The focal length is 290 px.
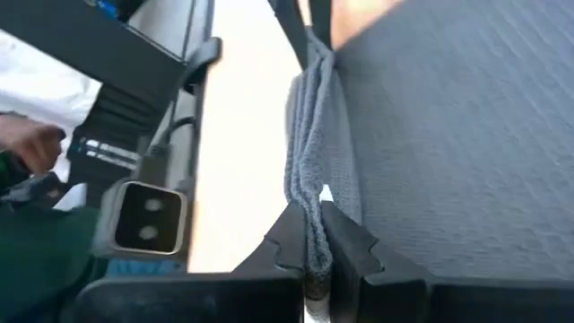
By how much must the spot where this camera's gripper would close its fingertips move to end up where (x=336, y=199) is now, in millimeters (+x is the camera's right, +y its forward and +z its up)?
(10, 16, 3)

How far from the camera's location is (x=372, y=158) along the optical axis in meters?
0.13

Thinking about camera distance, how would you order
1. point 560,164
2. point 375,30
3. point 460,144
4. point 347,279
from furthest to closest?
point 375,30 > point 460,144 > point 560,164 > point 347,279

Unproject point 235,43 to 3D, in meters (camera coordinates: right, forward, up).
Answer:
(-0.046, 0.250, 0.102)

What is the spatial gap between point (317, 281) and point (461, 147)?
0.250 ft

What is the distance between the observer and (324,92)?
144 mm

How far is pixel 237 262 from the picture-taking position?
16.9 cm

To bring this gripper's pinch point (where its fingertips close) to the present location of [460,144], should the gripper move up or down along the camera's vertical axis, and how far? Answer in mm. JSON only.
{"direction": "up", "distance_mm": 26}

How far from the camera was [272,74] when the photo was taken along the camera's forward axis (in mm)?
202

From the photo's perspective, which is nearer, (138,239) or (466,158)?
(466,158)

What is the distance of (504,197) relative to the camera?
0.320 ft

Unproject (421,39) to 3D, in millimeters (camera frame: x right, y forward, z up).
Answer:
(63, 136, 58)

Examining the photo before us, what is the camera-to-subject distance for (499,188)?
0.10 metres

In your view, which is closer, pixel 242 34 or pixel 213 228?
pixel 213 228

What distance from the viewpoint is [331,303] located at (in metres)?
0.08

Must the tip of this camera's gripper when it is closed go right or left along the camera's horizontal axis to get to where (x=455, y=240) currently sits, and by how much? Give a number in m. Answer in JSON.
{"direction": "right", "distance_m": 0.049}

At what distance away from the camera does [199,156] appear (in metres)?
0.23

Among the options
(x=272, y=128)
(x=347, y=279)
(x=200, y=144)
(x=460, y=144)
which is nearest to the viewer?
(x=347, y=279)

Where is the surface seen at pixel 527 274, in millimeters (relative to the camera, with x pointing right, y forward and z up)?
(73, 88, -34)

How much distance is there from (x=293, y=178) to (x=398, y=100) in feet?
0.20

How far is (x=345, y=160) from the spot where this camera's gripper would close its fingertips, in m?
0.04

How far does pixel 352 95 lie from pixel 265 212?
0.08 metres

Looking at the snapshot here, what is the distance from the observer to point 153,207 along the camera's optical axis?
0.18 meters

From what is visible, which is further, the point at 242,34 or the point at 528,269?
the point at 242,34

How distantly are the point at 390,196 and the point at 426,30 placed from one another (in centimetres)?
8.1

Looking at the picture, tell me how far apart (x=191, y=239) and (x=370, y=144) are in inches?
5.58

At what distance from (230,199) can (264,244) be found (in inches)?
4.89
